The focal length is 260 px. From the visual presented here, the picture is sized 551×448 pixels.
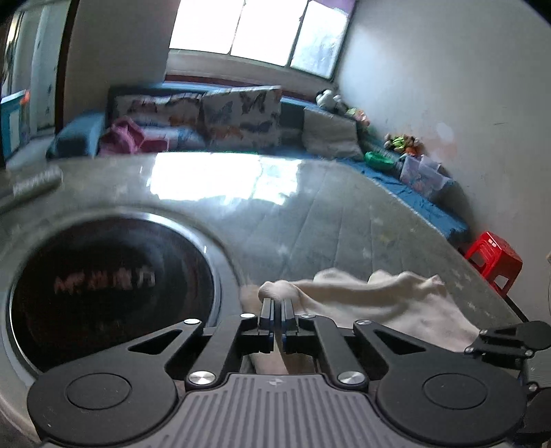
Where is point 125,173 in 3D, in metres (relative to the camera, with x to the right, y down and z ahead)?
(-0.269, -0.127, 0.389)

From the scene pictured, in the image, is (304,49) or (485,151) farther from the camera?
(304,49)

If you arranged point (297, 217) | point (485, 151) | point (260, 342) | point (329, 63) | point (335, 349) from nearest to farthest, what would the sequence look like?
point (335, 349)
point (260, 342)
point (297, 217)
point (485, 151)
point (329, 63)

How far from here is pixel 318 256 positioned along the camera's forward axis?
0.329 m

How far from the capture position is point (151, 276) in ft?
0.785

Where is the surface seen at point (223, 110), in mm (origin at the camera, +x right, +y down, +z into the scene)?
(-372, -950, 1615)

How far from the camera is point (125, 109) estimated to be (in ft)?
4.184

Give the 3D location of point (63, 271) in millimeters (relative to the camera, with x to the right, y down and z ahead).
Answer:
(-226, 29, 203)

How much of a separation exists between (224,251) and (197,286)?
6.2 centimetres

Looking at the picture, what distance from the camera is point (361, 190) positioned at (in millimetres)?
586

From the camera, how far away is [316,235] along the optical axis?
1.216ft

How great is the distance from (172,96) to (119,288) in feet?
5.696

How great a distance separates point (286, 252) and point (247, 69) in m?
2.621

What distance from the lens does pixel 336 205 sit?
18.63 inches

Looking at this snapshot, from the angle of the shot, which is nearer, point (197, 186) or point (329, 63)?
point (197, 186)

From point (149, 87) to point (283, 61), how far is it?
172.9cm

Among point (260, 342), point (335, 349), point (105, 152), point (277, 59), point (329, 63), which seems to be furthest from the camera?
point (329, 63)

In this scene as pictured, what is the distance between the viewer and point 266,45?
218.5cm

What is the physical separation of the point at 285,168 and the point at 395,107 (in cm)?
233.4

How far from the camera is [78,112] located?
122.9 cm

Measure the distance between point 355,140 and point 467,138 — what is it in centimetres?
108.9

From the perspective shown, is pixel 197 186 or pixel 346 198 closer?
pixel 197 186

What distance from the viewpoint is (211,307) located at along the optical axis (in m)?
0.233
